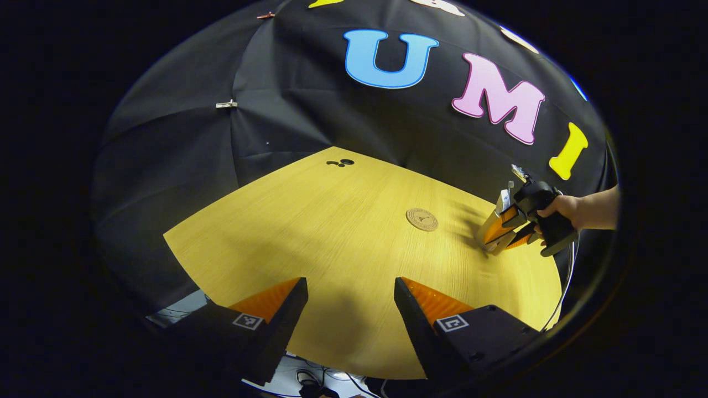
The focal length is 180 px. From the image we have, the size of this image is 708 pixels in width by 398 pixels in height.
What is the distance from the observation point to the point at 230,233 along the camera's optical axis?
27.4 cm

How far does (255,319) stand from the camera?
0.209 ft

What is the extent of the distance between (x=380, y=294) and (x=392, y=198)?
32.4cm

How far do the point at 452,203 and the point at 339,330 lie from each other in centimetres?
56.5

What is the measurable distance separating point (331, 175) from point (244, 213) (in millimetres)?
298

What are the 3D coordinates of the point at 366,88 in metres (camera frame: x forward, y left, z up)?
(0.531, -0.046, 0.487)

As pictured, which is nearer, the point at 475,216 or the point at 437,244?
the point at 437,244

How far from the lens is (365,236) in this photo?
349 millimetres

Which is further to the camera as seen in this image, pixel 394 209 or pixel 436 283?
pixel 394 209

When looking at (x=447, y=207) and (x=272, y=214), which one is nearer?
(x=272, y=214)

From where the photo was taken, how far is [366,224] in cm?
38.5

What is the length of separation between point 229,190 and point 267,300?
2.317 ft

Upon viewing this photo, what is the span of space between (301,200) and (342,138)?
47.1 centimetres

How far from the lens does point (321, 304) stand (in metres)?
0.21

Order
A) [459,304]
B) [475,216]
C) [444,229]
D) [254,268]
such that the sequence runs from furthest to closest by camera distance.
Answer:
1. [475,216]
2. [444,229]
3. [254,268]
4. [459,304]

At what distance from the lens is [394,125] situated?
0.61m

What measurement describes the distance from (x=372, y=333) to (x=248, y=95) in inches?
34.46

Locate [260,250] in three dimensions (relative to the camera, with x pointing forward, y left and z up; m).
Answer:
(0.264, 0.161, -0.092)

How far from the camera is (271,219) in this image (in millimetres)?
333

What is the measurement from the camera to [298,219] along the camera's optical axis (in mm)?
351

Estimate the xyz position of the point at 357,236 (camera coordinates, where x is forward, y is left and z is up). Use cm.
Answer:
(34.6, -0.6, -7.4)

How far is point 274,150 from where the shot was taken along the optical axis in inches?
27.69

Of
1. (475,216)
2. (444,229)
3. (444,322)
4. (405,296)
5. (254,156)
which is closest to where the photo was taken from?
(444,322)
